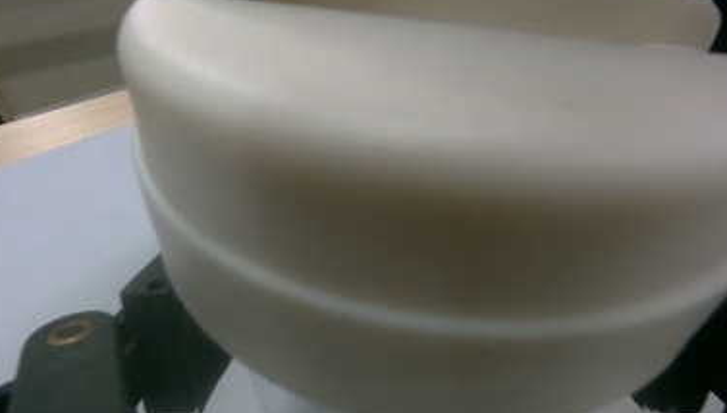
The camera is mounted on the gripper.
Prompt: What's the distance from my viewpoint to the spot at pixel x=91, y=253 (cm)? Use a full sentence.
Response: From the lens, the spot at pixel x=91, y=253 is about 17.3 centimetres away.

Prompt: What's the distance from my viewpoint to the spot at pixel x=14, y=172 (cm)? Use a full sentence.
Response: From the lens, the spot at pixel x=14, y=172 is about 21.3 centimetres away.

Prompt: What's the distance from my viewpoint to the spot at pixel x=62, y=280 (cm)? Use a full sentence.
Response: From the lens, the spot at pixel x=62, y=280 is about 16.1 centimetres away.

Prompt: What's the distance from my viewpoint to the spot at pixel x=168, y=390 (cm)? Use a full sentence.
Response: From the lens, the spot at pixel x=168, y=390 is about 7.3 centimetres away.

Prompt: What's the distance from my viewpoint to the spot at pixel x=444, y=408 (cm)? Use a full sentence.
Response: From the lens, the spot at pixel x=444, y=408 is about 5.7 centimetres away.

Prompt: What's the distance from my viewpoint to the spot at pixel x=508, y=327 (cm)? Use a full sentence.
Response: From the lens, the spot at pixel x=508, y=327 is about 5.2 centimetres away.

